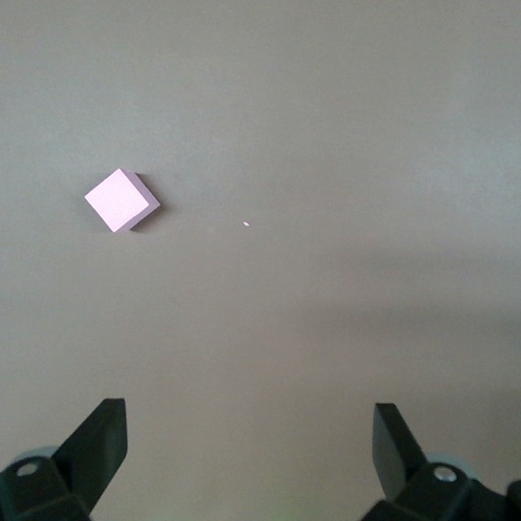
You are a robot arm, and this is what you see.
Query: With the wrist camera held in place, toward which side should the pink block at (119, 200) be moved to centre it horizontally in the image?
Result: right
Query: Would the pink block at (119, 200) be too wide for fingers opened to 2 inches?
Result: yes
